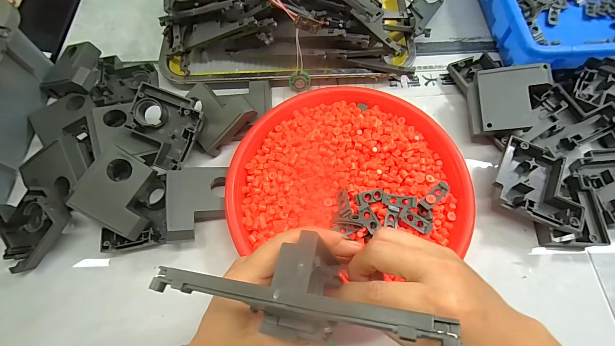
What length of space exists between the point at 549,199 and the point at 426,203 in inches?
4.93

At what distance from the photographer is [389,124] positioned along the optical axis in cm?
35.9

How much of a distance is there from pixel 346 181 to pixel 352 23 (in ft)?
0.69

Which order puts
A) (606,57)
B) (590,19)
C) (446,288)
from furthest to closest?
(590,19), (606,57), (446,288)

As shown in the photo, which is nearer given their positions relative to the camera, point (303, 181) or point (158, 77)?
point (303, 181)

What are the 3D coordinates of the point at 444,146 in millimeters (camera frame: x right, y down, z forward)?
(154, -30, 335)

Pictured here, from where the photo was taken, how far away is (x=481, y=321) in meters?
0.16

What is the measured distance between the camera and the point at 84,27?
469 millimetres

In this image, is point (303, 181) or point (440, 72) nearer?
point (303, 181)

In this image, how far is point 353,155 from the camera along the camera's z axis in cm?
33.3

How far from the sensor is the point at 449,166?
1.085ft

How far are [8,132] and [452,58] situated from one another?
0.57 meters

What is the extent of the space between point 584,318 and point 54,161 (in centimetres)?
57.2

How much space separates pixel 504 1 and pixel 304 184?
0.36 meters

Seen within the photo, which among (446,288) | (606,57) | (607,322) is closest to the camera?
(446,288)

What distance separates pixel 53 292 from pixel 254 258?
11.05 inches

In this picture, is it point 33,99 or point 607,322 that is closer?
point 607,322

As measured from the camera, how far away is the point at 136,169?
0.31 m

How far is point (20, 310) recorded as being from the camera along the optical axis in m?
0.31

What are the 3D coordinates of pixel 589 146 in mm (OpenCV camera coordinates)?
(339, -32, 358)

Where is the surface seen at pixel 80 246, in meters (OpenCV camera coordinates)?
(-0.254, 0.082, 0.334)

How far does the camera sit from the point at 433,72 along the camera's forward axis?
41.5 cm

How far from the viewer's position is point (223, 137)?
348 mm
